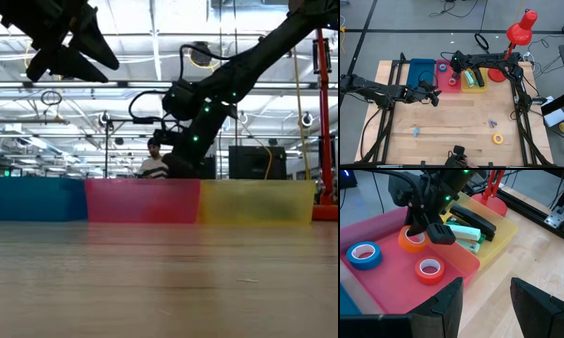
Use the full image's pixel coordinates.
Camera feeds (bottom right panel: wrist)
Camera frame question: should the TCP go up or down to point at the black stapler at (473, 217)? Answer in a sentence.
Head up to aim at the black stapler at (473, 217).
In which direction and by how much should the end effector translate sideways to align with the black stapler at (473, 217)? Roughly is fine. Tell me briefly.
8 millimeters left, roughly.
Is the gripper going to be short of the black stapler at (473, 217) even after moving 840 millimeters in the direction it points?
Nope
